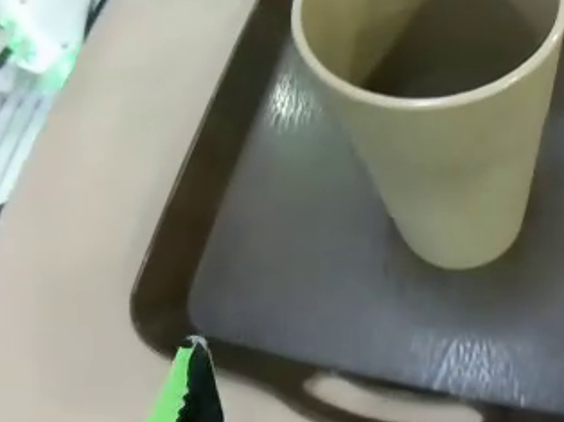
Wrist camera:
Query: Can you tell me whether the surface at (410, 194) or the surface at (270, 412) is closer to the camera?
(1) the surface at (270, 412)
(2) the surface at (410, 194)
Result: (2)
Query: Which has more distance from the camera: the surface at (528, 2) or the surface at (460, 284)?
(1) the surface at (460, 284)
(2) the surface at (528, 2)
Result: (1)
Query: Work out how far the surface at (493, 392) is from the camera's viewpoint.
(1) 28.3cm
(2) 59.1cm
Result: (1)
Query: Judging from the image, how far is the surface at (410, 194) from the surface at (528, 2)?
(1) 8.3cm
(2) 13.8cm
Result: (1)
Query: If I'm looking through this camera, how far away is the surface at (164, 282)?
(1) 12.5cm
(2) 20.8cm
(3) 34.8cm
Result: (3)
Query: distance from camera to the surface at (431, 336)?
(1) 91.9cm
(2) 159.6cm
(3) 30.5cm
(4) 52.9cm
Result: (3)
